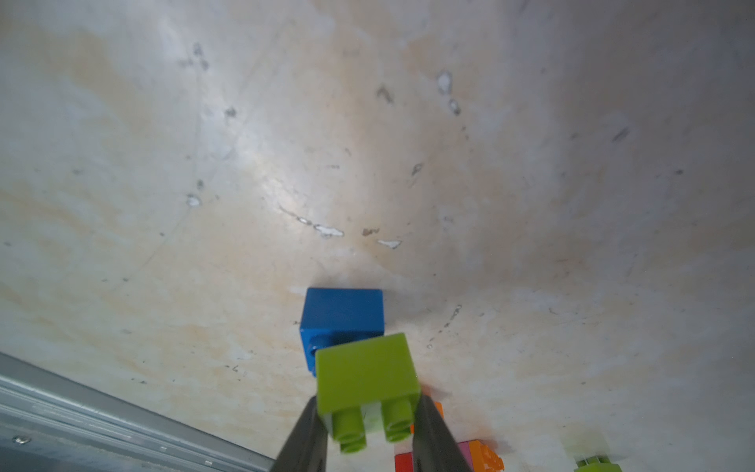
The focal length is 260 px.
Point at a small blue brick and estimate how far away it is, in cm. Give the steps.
Location: (342, 317)
Opposite edges: (300, 331), (383, 331)
Size in pixels = 383 - 300 = 83 px
True size ≈ 3.1 cm
Depth = focal length * true size / size in pixels = 260 * 3.1 / 83 = 9.7 cm
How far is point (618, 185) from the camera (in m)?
0.083
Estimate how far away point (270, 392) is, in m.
0.176
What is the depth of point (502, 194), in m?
0.085
